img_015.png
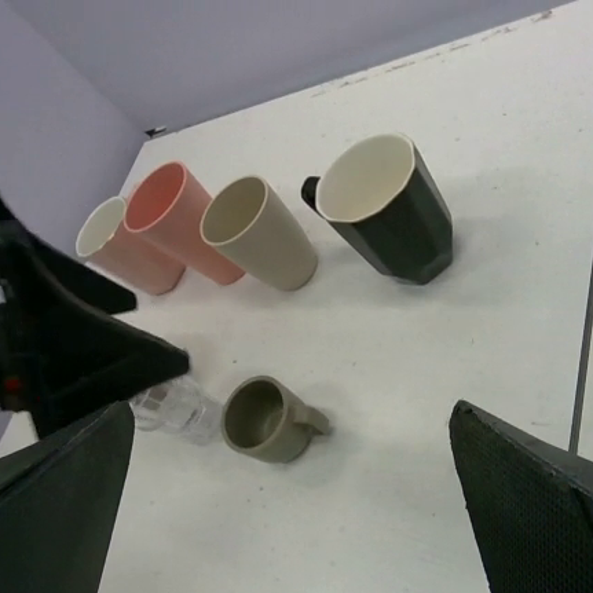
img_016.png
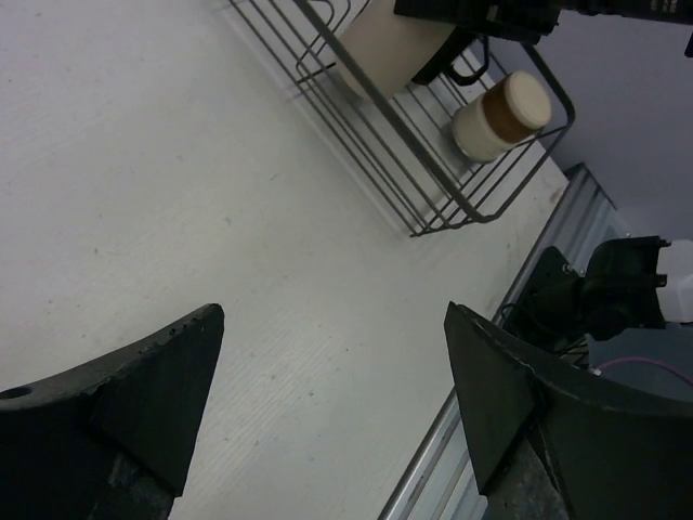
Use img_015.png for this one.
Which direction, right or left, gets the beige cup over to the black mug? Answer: Right.
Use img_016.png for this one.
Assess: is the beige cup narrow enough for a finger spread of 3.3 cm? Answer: No.
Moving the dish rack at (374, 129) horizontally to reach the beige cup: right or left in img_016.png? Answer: Right.
